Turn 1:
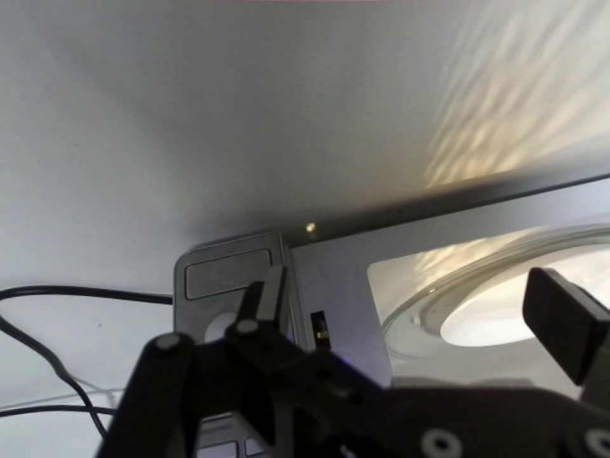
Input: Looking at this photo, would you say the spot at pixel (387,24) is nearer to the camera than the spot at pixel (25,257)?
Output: Yes.
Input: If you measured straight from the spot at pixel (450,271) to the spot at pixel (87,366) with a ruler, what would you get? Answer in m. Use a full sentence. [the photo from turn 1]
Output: As the crow flies, the spot at pixel (450,271) to the spot at pixel (87,366) is 0.404 m.
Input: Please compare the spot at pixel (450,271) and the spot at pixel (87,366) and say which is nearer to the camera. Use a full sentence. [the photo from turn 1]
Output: Of the spot at pixel (450,271) and the spot at pixel (87,366), the one in front from the camera's view is the spot at pixel (450,271).
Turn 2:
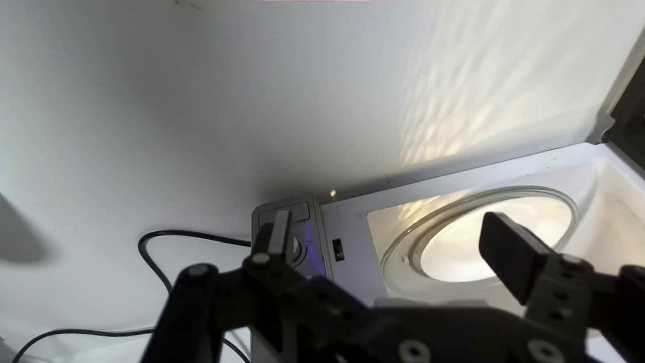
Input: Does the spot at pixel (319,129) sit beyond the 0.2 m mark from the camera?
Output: Yes.
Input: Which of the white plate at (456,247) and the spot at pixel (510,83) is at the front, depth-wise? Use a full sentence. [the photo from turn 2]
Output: The nearer to the camera, of the white plate at (456,247) and the spot at pixel (510,83), is the spot at pixel (510,83).
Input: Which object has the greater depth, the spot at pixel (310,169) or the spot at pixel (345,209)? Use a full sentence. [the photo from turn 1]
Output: Of the spot at pixel (310,169) and the spot at pixel (345,209), the more remote from the camera is the spot at pixel (345,209).
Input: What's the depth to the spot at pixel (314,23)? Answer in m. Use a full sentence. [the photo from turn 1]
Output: The z-distance from the camera to the spot at pixel (314,23) is 0.201 m.
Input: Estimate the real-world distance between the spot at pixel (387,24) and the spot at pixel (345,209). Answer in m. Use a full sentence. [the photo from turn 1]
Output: A straight line from the spot at pixel (387,24) to the spot at pixel (345,209) would be 0.147 m long.
